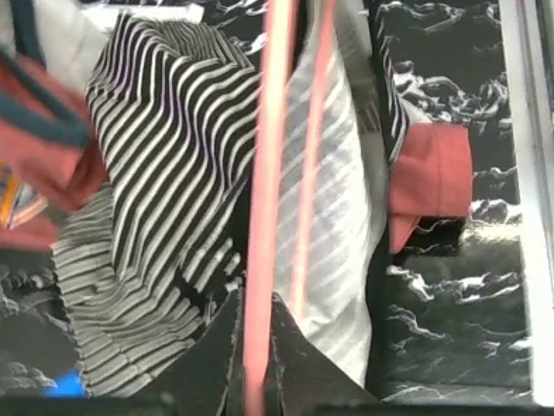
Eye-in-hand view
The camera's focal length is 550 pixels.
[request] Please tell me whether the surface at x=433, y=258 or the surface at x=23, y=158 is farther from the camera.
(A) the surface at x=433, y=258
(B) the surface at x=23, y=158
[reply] (A) the surface at x=433, y=258
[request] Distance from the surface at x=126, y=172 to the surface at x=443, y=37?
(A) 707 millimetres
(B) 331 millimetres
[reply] (B) 331 millimetres
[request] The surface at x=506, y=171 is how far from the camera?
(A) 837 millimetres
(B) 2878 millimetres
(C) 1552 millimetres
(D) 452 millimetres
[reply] (D) 452 millimetres
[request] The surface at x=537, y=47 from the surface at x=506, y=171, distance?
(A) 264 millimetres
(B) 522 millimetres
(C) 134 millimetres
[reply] (C) 134 millimetres
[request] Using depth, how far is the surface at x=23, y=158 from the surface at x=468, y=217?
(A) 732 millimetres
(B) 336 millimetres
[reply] (B) 336 millimetres
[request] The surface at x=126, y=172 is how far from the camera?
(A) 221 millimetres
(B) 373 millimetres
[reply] (B) 373 millimetres
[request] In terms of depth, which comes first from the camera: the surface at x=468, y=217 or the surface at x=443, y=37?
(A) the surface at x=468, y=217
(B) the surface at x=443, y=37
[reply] (A) the surface at x=468, y=217
